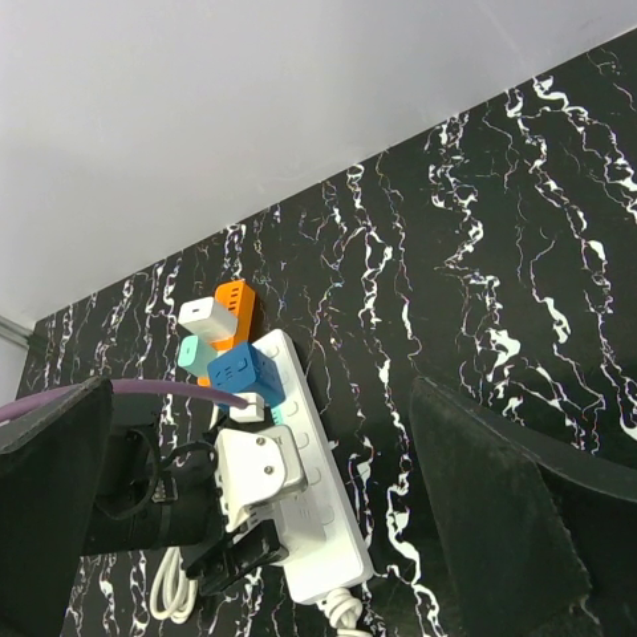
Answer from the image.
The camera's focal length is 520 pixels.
Depth-wise, along the approach, the white power strip near <337, 563> lies in front of the fingers by 57mm.
To line up with the white power strip near <337, 563>, the gripper must shift right.
